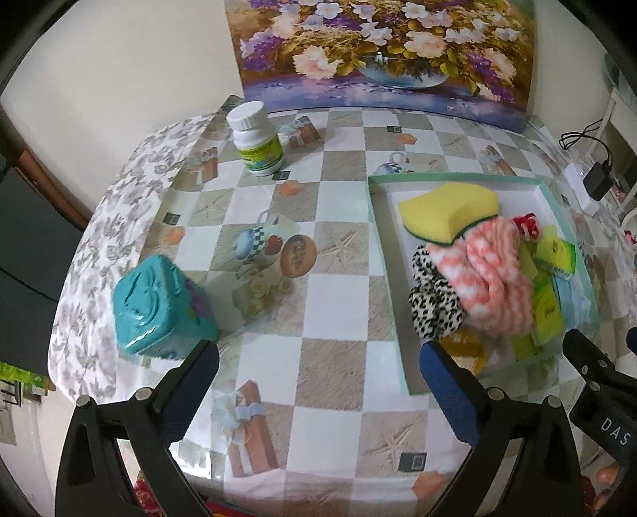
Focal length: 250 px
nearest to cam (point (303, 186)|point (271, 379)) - point (271, 379)
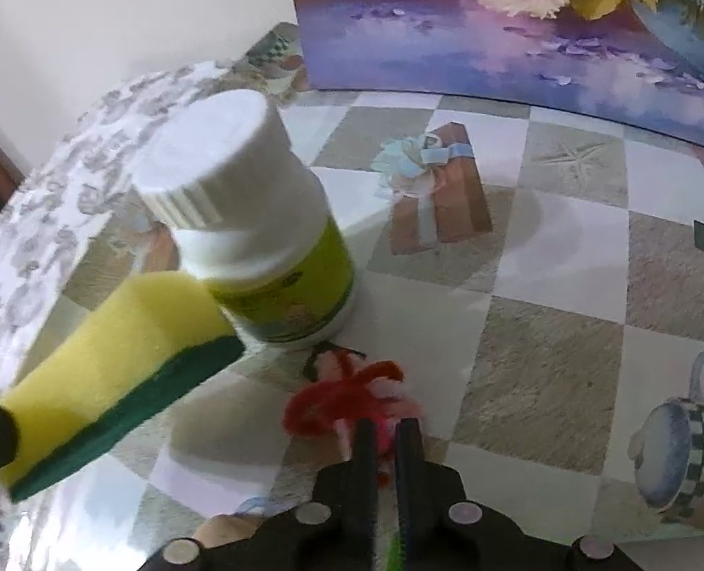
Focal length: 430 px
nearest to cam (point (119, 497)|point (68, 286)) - point (119, 497)
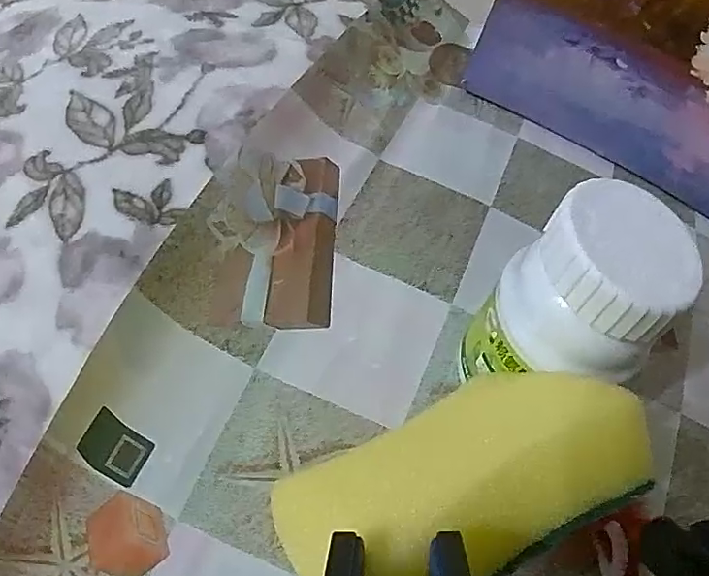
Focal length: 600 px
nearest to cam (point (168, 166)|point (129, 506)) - point (129, 506)
